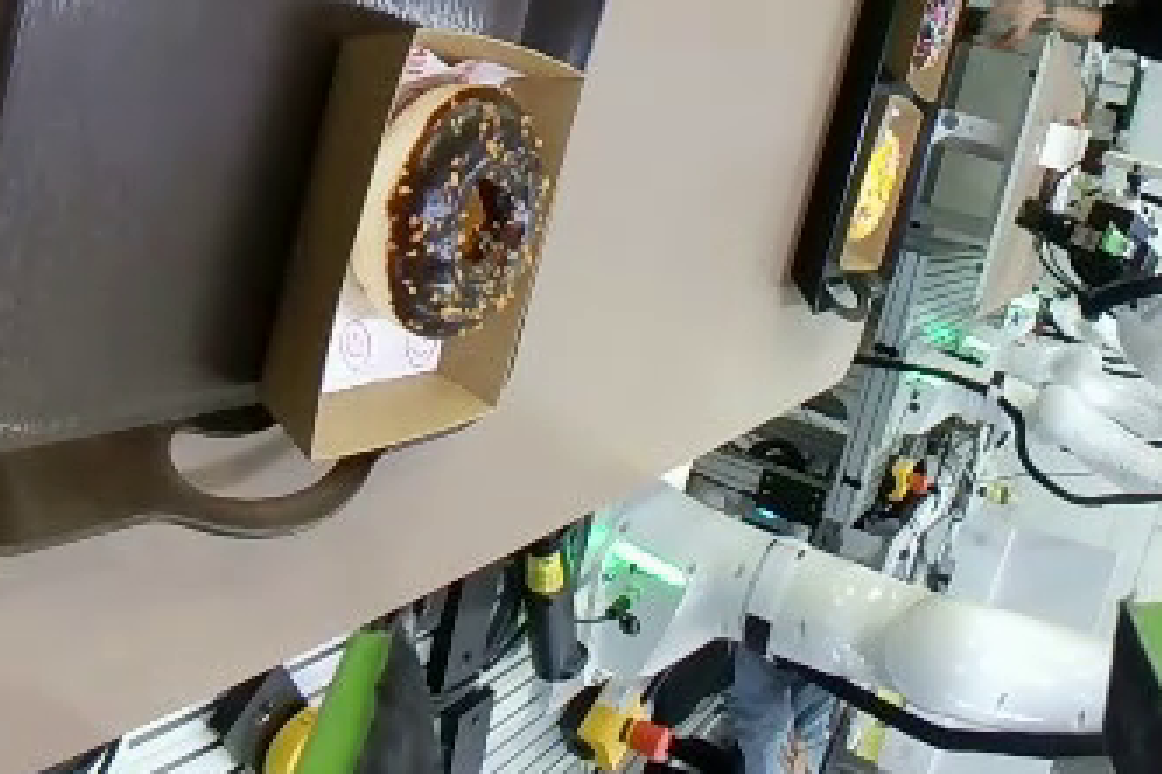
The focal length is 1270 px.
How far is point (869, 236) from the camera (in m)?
1.061
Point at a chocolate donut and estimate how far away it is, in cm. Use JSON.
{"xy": [460, 183], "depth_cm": 43.4}
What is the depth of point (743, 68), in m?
0.766
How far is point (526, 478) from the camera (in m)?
0.631
